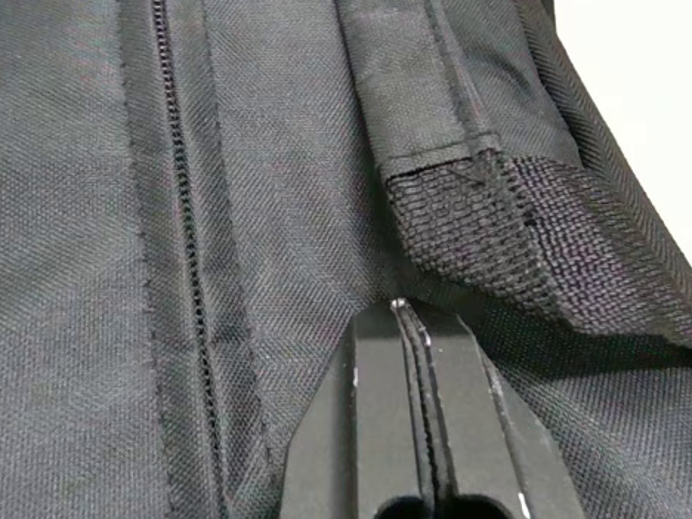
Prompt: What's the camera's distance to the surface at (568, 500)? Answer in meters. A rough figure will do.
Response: About 0.06m.

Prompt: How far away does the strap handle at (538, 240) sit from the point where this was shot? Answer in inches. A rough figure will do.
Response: About 3in.

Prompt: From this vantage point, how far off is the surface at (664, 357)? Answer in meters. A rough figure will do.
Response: About 0.10m.

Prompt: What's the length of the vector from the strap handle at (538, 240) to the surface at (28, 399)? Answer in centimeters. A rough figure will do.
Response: About 8cm.

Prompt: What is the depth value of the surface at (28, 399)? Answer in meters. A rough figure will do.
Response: About 0.09m.

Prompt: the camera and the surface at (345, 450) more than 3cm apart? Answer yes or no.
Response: Yes.

